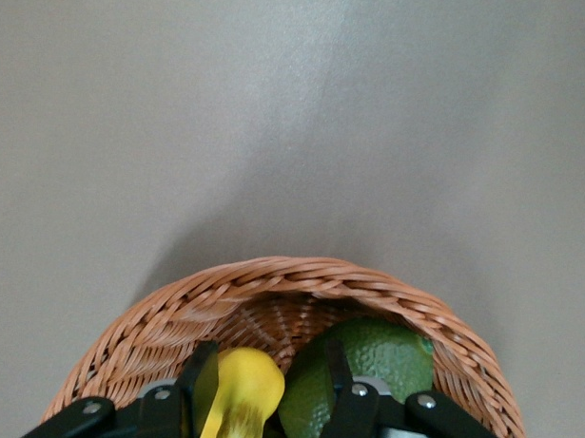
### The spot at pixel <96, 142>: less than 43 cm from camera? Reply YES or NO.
YES

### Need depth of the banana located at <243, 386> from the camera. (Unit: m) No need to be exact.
0.16

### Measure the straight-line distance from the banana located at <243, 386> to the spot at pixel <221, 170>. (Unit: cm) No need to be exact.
13

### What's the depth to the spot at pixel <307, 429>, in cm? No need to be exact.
17

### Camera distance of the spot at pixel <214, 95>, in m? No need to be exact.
0.22

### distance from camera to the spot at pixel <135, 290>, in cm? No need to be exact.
23

